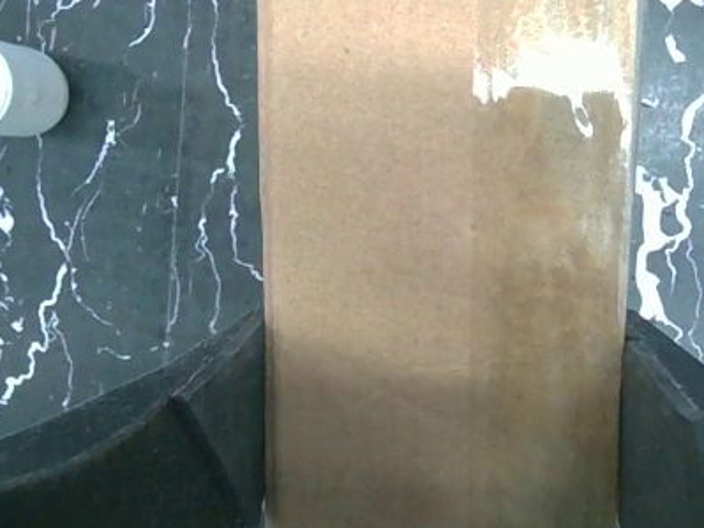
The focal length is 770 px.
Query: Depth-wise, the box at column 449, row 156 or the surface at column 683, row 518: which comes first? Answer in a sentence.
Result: In the comparison between the box at column 449, row 156 and the surface at column 683, row 518, the closer to the camera is the surface at column 683, row 518.
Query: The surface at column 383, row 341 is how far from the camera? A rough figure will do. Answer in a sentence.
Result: In this image, the depth of the surface at column 383, row 341 is roughly 12 centimetres.
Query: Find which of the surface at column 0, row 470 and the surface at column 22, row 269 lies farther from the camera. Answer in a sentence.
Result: Measured from the camera, the farther of the surface at column 0, row 470 and the surface at column 22, row 269 is the surface at column 22, row 269.
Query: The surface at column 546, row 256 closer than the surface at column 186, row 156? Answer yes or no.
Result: yes
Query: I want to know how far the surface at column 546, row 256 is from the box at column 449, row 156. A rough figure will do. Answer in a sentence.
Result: From the surface at column 546, row 256 to the box at column 449, row 156 it is 2 centimetres.
